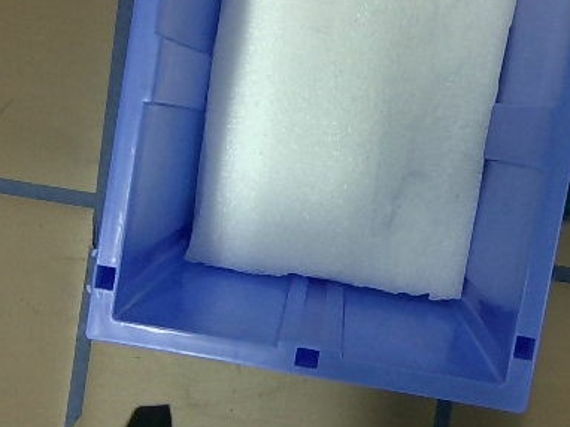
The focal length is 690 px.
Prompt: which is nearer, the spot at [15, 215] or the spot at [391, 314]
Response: spot at [391, 314]

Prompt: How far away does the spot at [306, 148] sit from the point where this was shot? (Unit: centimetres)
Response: 40.7

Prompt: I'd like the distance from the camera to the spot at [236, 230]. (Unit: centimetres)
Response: 41.5

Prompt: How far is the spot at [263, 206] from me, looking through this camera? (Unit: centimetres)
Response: 41.2

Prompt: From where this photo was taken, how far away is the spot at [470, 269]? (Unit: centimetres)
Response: 40.3

